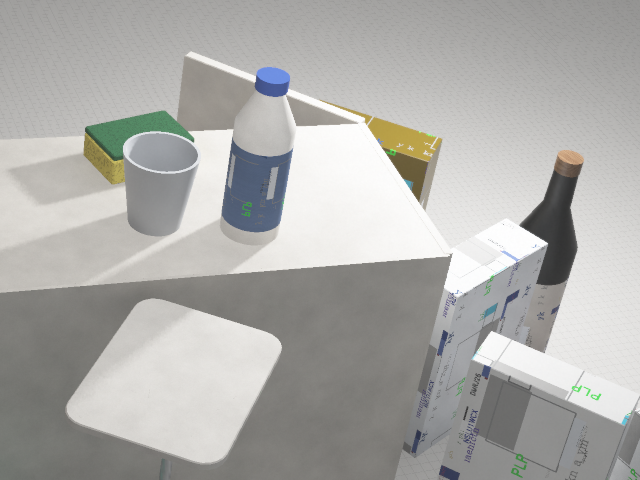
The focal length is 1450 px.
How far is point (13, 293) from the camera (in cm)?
123.5
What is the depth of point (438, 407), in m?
1.591
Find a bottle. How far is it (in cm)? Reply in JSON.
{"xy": [259, 162], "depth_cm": 129.4}
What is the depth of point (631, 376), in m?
1.799
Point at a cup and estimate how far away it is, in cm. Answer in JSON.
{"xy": [158, 190], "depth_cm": 129.5}
